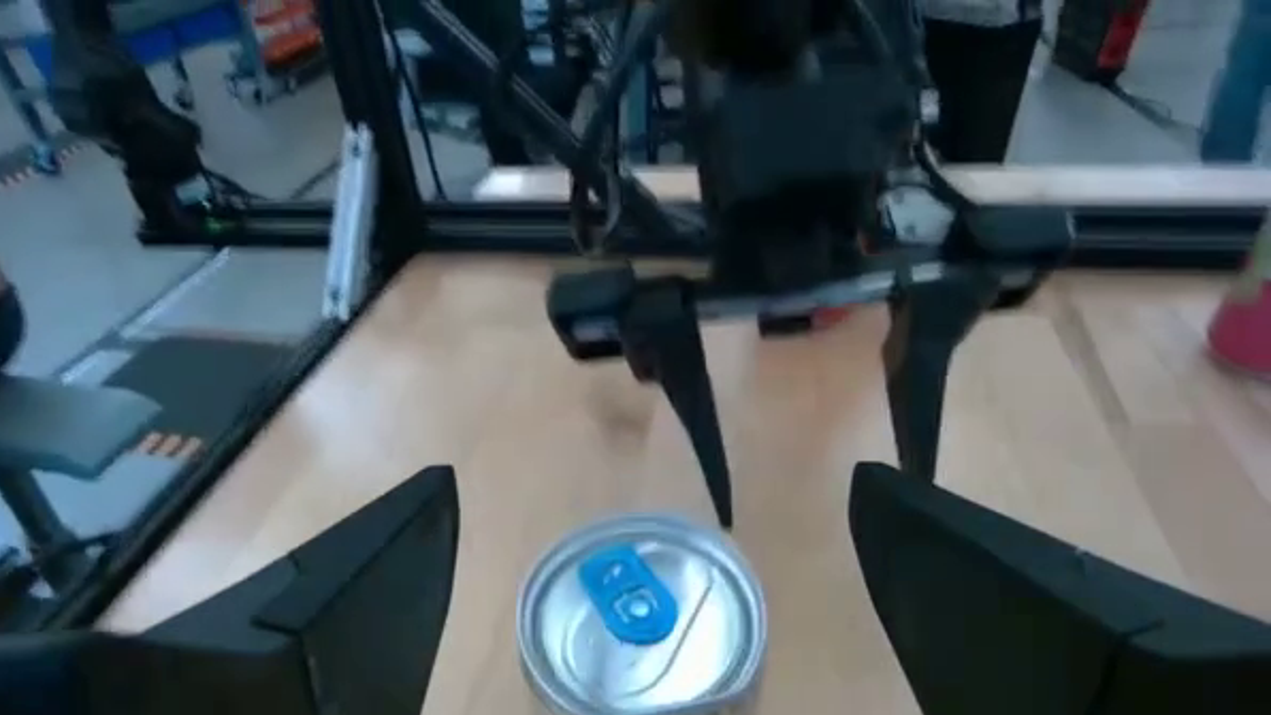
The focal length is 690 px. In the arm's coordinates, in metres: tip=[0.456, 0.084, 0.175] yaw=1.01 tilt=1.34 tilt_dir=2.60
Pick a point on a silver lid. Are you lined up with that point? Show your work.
Silver lid: at (610, 679)
Where the gripper would land if it went straight down: (660, 665)
Error right in the image ≈ -0.009 m
Error up in the image ≈ -0.002 m
Image right, in the arm's axes = (cos(yaw), sin(yaw)) = (cos(1.01), sin(1.01)) = (0.532, 0.847)
Image up, in the arm's axes = (-sin(yaw), cos(yaw)) = (-0.847, 0.532)
Move = error right * image right + error up * image up = -0.009 * (0.532, 0.847) + (-0.002) * (-0.847, 0.532) = (-0.003, -0.009) m
New position = tip + move = (0.456, 0.084) + (-0.003, -0.009) = (0.453, 0.075) m
Distance to move = sqrt((-0.003)^2 + (-0.009)^2) = 0.009 m
Lined up (within 0.02 m)? 0.009 < 0.02, so yes
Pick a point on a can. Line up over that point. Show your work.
Can: at (642, 620)
Where the gripper would land if it went straight down: (660, 665)
Error right in the image ≈ -0.003 m
Error up in the image ≈ 0.008 m
Image right, in the arm's axes = (cos(yaw), sin(yaw)) = (cos(1.01), sin(1.01)) = (0.532, 0.847)
Image up, in the arm's axes = (-sin(yaw), cos(yaw)) = (-0.847, 0.532)
Move = error right * image right + error up * image up = -0.003 * (0.532, 0.847) + 0.008 * (-0.847, 0.532) = (-0.008, 0.002) m
New position = tip + move = (0.456, 0.084) + (-0.008, 0.002) = (0.448, 0.086) m
Distance to move = sqrt((-0.008)^2 + 0.002^2) = 0.008 m
Lined up to begin with (within 0.02 m)? 0.008 < 0.02, so yes
